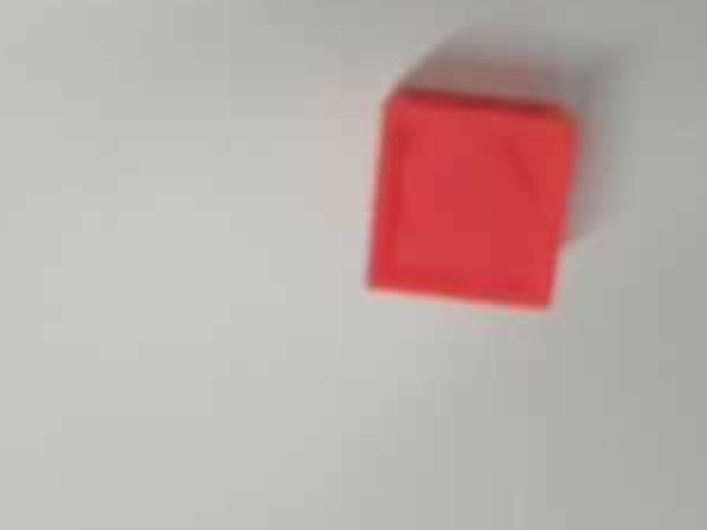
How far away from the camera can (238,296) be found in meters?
0.397

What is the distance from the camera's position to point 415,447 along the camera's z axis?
404mm

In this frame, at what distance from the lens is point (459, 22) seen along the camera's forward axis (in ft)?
1.208

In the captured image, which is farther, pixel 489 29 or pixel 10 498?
pixel 10 498

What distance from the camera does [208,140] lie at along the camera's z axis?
38.5 cm

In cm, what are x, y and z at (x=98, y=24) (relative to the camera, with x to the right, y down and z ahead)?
(-7.8, -7.4, 37.9)

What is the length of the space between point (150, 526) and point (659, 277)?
198 mm

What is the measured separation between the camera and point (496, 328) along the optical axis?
39.1 cm

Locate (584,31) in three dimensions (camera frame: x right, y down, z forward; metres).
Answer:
(0.072, -0.072, 0.365)

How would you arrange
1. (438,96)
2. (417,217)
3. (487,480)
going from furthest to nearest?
(487,480) → (438,96) → (417,217)

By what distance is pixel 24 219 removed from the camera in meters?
0.398

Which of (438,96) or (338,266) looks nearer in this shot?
(438,96)

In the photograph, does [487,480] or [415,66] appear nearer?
[415,66]

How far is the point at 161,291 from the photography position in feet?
1.310

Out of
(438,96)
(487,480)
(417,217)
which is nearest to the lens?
(417,217)

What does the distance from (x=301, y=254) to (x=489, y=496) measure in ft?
0.352

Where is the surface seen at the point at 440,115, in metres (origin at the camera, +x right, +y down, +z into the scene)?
(0.024, -0.041, 0.326)

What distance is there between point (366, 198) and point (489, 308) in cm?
5.5

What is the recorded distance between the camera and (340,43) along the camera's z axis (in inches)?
14.70

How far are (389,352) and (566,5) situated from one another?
126 mm

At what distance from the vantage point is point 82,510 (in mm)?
422

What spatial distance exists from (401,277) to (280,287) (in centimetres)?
6.9

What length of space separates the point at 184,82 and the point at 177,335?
84 mm
